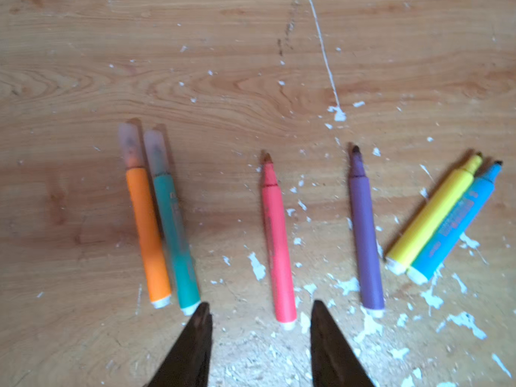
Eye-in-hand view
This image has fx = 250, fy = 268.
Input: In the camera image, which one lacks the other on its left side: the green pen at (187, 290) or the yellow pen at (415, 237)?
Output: the green pen
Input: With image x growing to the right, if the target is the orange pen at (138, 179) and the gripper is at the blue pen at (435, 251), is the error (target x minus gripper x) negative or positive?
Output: negative
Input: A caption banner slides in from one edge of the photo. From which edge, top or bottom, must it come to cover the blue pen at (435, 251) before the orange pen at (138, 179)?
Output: bottom
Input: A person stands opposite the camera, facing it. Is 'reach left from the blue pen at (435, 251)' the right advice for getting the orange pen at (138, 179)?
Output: no
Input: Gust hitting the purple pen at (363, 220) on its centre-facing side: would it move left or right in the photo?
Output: right
